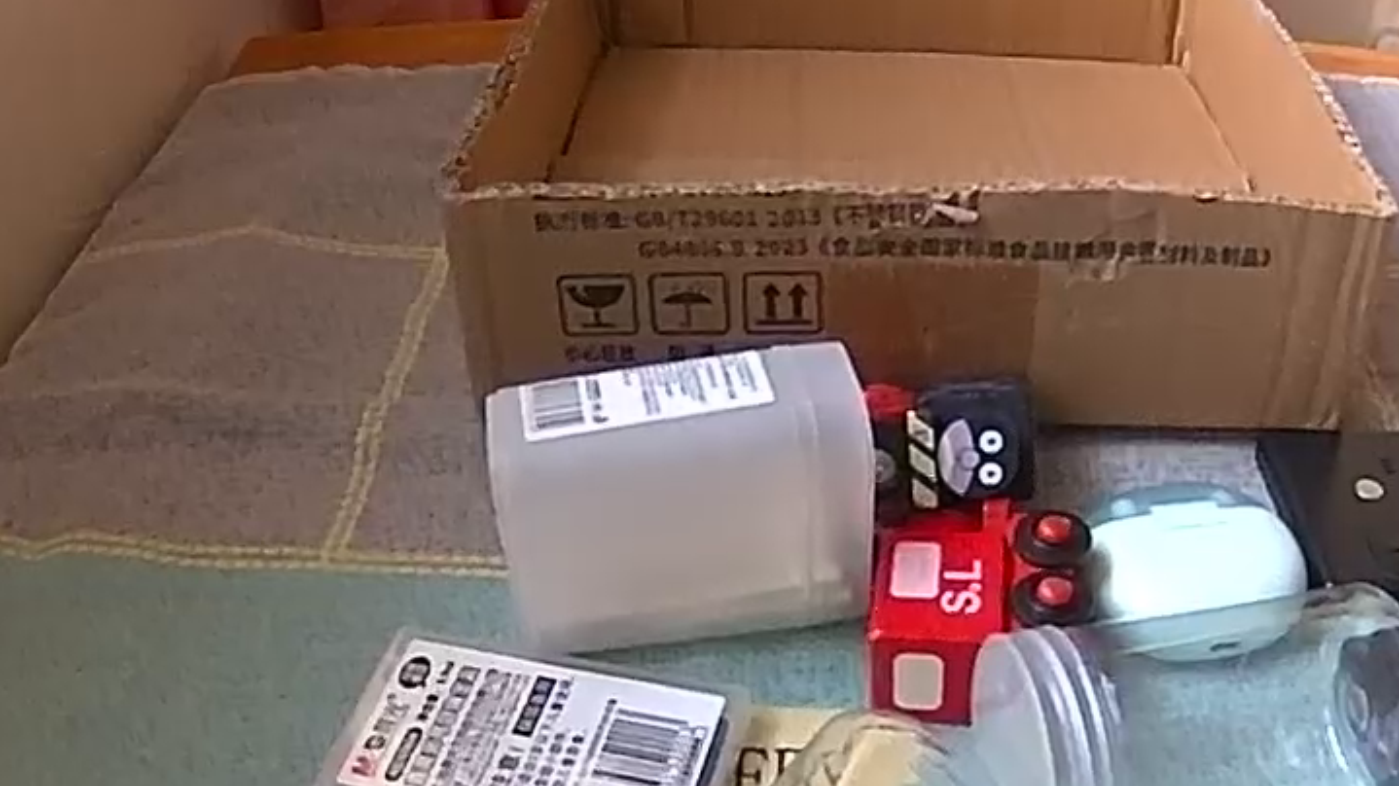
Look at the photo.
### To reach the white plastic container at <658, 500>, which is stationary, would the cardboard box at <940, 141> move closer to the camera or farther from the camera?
Closer.

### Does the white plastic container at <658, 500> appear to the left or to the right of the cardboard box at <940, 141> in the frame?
Left.

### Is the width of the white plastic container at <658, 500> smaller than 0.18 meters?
Yes.

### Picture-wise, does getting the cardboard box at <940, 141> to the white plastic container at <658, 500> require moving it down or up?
Down.

